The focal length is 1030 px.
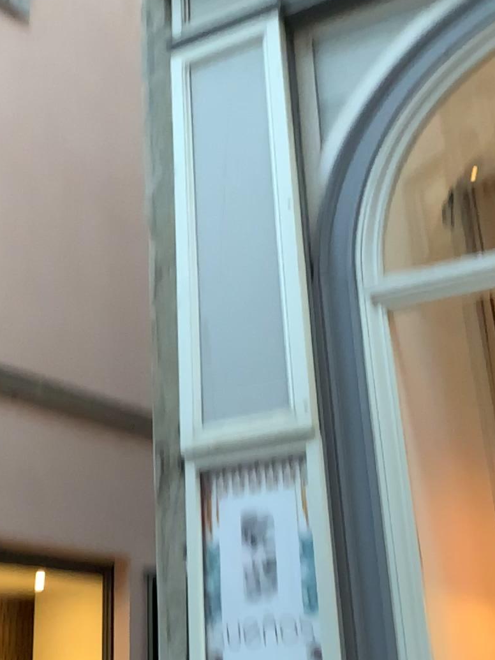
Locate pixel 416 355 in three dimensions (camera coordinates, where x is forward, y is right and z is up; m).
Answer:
(3.72, 0.60, -0.09)

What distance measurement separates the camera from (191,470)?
3.61 m

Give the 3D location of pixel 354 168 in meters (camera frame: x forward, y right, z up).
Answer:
(3.71, 0.39, 0.58)

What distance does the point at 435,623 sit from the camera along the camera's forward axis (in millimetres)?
3296

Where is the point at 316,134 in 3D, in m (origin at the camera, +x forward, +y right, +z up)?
(3.80, 0.26, 0.73)

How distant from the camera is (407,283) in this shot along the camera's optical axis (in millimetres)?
3500

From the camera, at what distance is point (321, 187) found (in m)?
3.72

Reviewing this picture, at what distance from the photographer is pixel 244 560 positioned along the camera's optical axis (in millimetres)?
3434

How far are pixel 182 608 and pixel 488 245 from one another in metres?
2.07

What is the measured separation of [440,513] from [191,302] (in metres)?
1.12

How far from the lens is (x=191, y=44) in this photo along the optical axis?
13.6ft

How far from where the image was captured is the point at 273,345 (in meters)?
3.57

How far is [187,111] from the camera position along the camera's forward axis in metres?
4.06

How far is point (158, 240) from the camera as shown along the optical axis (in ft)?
13.4
